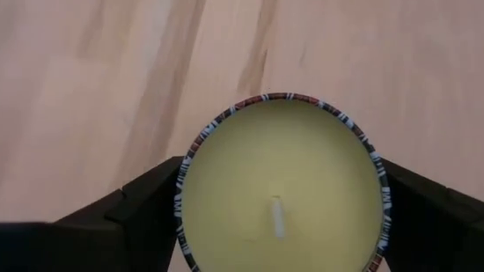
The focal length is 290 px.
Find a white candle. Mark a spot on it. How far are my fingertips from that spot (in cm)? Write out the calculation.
Where the fingertips would meet: at (271, 163), depth: about 10.9 cm
White candle: at (282, 204), depth: about 7.7 cm
Forward = object depth - fingertip depth = 7.7 - 10.9 = -3.2 cm
Right of the fingertips: about 0.0 cm
Down from the fingertips: about 0.6 cm
Straight-line distance = sqrt(forward^2 + right^2 + down^2) = sqrt((-3.2)^2 + 0.0^2 + 0.6^2) = 3.3 cm
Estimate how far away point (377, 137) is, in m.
0.166
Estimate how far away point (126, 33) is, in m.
0.192
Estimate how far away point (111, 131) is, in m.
0.173
